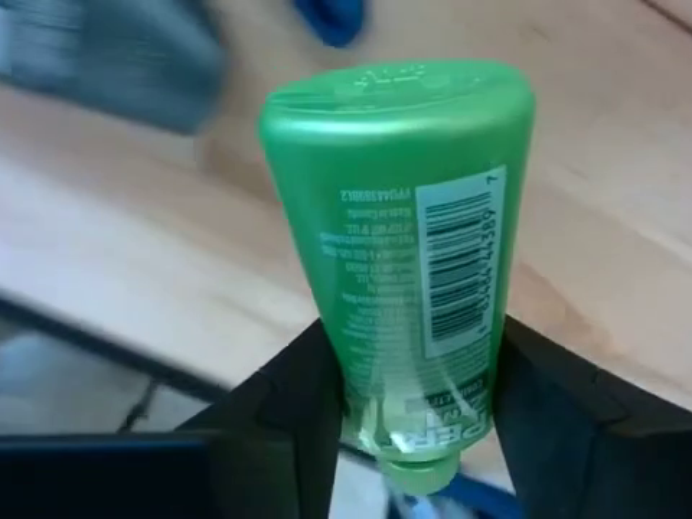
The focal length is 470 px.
Q1. What's the depth of the green bottle located at (402, 216) in this frame, in mm?
A1. 59 mm

Q2. Along the viewing direction, how far away is point (477, 261), in mm?
A2. 67 mm

Q3. If I'm looking through this camera, how far away is point (568, 84), in mm?
A3. 96 mm

Q4. Along the viewing direction, how far away is point (120, 39), in mm?
A4. 90 mm

Q5. nearer the camera? point (178, 107) or point (41, 294)
A5. point (178, 107)

